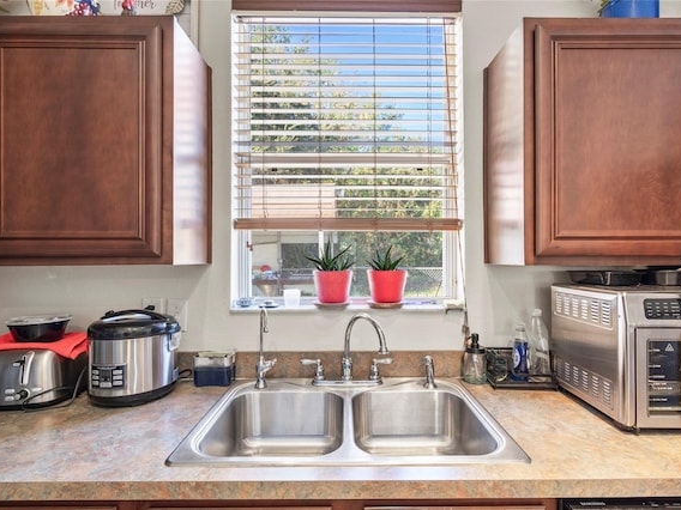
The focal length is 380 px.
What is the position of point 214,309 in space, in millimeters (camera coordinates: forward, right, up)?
(1601, -523, -226)

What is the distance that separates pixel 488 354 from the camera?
1.50 m

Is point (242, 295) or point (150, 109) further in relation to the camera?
point (242, 295)

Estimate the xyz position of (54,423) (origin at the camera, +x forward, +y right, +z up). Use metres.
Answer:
(1.18, -0.86, -0.51)

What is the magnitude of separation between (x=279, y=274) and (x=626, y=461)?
1.34 m

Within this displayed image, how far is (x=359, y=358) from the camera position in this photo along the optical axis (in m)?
1.56

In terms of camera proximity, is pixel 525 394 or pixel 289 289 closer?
pixel 525 394

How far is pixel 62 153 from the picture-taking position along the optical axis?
1.25m

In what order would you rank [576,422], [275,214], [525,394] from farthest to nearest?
[275,214] > [525,394] > [576,422]

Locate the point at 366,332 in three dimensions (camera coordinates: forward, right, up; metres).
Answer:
(1.58, 0.11, -0.32)

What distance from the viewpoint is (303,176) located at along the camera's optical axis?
168cm

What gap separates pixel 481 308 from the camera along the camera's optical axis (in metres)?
1.58

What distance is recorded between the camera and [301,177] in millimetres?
1679

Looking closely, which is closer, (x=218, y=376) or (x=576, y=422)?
(x=576, y=422)

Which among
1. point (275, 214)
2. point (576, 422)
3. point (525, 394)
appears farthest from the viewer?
point (275, 214)

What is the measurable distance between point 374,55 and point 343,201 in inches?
25.9

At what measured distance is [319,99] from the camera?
65.8 inches

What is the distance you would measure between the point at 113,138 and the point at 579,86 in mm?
1500

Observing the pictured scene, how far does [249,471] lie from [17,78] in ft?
4.57

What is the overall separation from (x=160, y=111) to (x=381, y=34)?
102cm

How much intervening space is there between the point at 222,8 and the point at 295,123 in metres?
0.55

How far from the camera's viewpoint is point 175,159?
1.28 m

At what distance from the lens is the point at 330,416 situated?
4.68 ft
